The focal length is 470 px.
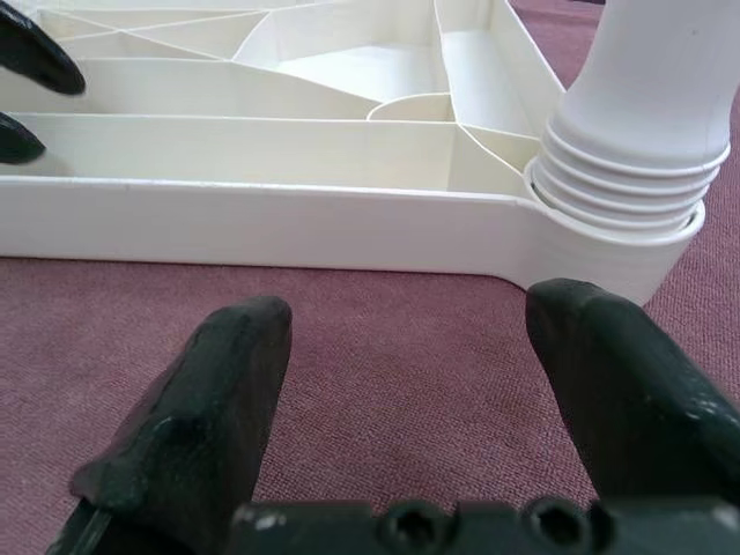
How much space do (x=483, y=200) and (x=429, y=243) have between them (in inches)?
0.98

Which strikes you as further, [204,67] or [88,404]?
[204,67]

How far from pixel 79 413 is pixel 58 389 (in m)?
0.013

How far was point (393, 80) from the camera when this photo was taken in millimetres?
307

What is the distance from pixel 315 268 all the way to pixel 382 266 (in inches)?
1.02

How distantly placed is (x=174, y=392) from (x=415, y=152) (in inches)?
5.84

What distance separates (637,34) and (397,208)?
3.06 inches

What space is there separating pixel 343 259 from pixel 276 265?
2.6cm

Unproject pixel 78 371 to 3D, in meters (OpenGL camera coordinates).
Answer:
(-0.091, -0.031, -0.144)

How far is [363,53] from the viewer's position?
345mm

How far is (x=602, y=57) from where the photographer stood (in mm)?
124

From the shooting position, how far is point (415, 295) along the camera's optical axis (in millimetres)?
170

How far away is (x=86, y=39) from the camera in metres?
0.264

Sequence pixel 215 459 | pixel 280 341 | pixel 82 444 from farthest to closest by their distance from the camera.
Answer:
pixel 82 444 > pixel 280 341 > pixel 215 459

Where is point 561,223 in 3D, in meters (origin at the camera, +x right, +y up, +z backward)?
(0.057, 0.014, -0.142)

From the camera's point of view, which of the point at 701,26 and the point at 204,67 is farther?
the point at 204,67

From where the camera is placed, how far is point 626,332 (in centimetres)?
7.0

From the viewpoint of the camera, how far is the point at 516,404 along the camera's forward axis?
0.452 feet

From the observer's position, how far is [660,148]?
0.122 m

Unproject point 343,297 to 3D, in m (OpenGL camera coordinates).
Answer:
(-0.010, -0.010, -0.168)

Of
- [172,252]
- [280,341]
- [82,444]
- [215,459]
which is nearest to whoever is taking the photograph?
[215,459]

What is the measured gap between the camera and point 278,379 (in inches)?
3.55

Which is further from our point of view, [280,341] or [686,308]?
[686,308]
